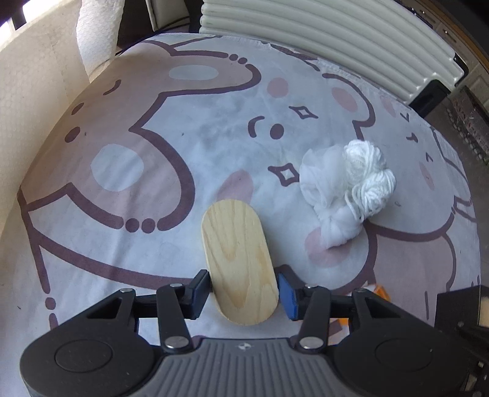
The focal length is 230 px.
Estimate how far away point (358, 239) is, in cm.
20.3
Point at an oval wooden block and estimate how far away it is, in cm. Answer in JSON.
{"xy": [238, 263], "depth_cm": 14.4}
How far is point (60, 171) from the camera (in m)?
0.182
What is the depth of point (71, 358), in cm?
4.2
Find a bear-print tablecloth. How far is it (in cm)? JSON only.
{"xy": [183, 101], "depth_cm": 22.8}
